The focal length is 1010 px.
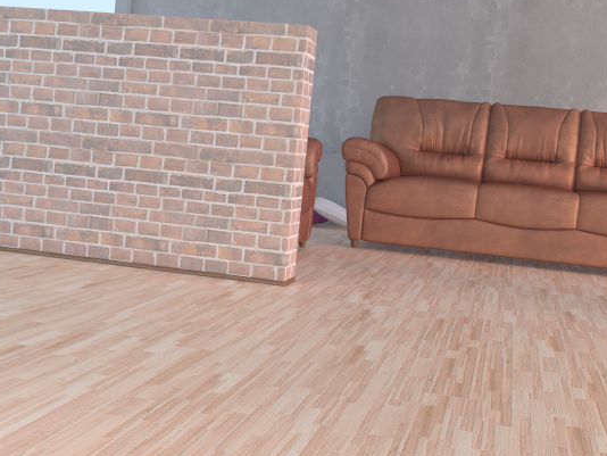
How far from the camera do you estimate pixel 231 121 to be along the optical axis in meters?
4.13

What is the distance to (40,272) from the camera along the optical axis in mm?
3856

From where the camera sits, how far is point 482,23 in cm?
747

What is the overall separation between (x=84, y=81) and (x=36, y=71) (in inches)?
8.9

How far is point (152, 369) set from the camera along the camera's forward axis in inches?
97.1

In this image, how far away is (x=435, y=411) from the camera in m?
2.34

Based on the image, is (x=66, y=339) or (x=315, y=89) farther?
(x=315, y=89)

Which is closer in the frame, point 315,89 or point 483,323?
point 483,323

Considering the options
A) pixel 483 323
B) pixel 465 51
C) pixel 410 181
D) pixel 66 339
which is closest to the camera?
pixel 66 339

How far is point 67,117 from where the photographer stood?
4271mm

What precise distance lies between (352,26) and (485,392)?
5.45 metres

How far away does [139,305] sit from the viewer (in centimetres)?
334

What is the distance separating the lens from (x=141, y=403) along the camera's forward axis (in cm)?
215

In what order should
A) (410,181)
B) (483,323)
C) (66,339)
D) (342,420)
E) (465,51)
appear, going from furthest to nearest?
(465,51), (410,181), (483,323), (66,339), (342,420)

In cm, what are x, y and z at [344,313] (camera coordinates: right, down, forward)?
(15, 30, 360)

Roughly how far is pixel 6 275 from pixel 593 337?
84.2 inches

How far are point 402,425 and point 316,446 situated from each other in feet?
0.94

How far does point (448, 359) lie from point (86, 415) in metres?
1.27

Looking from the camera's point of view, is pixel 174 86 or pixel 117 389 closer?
pixel 117 389

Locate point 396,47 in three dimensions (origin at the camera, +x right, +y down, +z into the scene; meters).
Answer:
(0.69, -1.35, 7.60)

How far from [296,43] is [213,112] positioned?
44 centimetres

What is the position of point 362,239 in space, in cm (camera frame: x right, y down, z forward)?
(34, 7, 599)

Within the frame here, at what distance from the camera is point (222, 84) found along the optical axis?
4125 mm
